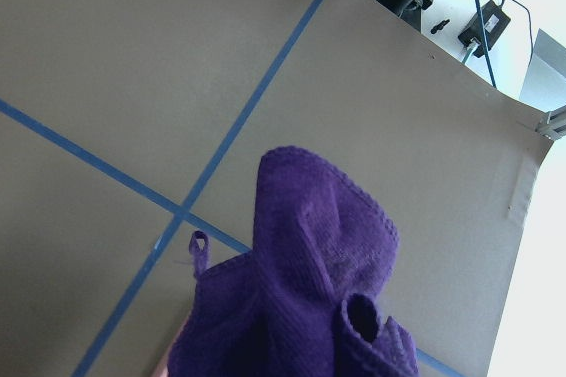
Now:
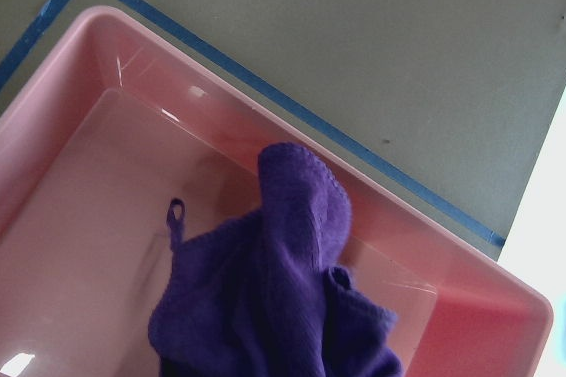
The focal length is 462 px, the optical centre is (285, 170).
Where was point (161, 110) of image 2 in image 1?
hidden
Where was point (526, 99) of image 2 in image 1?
[488, 273]
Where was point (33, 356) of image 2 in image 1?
out of view
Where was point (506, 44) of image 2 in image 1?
[470, 233]
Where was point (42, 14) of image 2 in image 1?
[156, 248]
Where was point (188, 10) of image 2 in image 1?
[250, 234]
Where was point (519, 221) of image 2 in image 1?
[492, 371]
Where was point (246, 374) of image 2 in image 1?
out of view
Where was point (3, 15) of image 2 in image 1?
[130, 252]
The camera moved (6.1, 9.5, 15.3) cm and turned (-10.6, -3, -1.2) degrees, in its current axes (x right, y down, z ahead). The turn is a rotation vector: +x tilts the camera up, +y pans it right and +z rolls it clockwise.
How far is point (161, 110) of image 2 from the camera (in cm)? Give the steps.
Match in image 1: hidden, so can't triangulate
Depth by eye: about 32.4 cm
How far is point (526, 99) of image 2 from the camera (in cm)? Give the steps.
Match in image 1: (488, 273)
Lens distortion: small
Corrected for the turn = (488, 273) rotated by (10.6, 3, 1.2) degrees = (511, 192)
Shift in y = 192 - 99 = 93 px
Pixels from centre = 192 - 170 = 22 px
Depth = (focal length * move down - pixels from centre * move ahead) / shift = (462 * 9.5 - 22 * 15.3) / 93 = (4389 - 336.6) / 93 = 4052.4 / 93 = 43.6 cm
